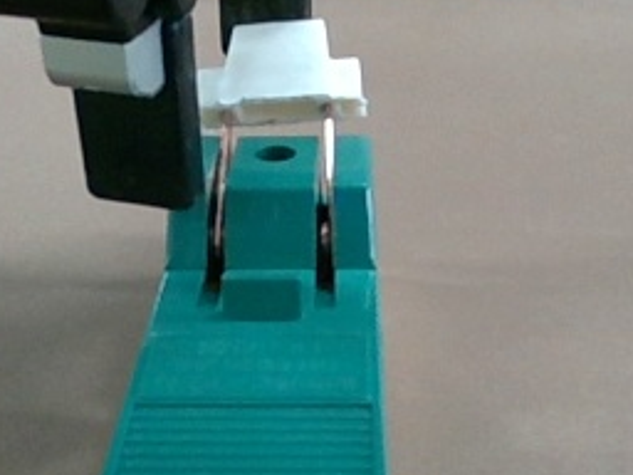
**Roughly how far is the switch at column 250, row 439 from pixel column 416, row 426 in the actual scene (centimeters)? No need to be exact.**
6 cm or so.

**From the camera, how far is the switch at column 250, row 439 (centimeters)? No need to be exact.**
Depth: 15 cm.

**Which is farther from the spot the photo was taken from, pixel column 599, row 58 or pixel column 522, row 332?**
Pixel column 599, row 58 is more distant.

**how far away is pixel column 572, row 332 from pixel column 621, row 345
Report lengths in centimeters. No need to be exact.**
Best guess: 1 cm.

